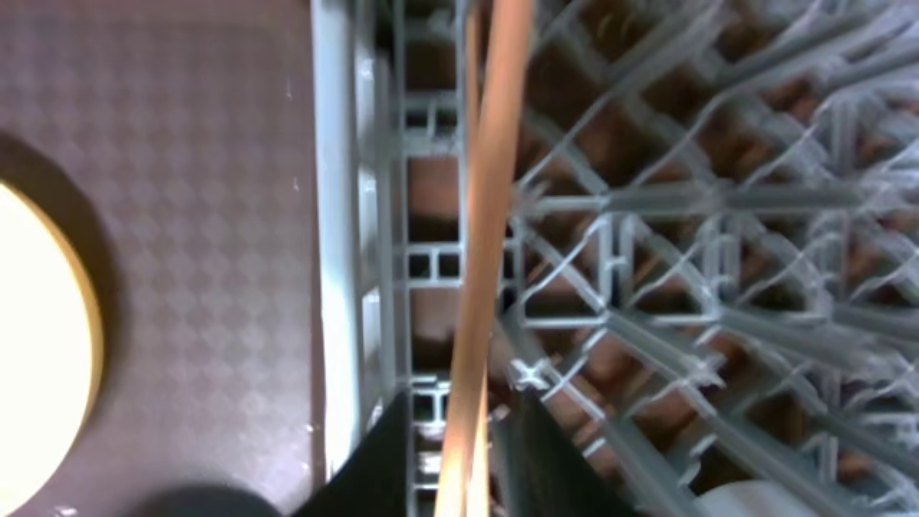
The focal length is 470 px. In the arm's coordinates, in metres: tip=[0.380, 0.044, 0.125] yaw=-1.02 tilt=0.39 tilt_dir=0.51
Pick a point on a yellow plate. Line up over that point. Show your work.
Yellow plate: at (49, 308)
Where the gripper would land: (451, 317)
Offset right in the image: about -0.191 m
Offset up in the image: about 0.005 m
Image right, in the arm's axes = (cos(yaw), sin(yaw)) = (cos(-1.02), sin(-1.02)) = (0.523, -0.852)
Image up, in the arm's axes = (-sin(yaw), cos(yaw)) = (0.852, 0.523)
Move = offset right * image right + offset up * image up = -0.191 * (0.523, -0.852) + 0.005 * (0.852, 0.523) = (-0.096, 0.165) m
New position = tip + move = (0.380, 0.044) + (-0.096, 0.165) = (0.284, 0.209) m
Length of the move = sqrt((-0.096)^2 + 0.165^2) = 0.191 m
Lined up before the move (within 0.02 m)? 0.191 >= 0.02, so no
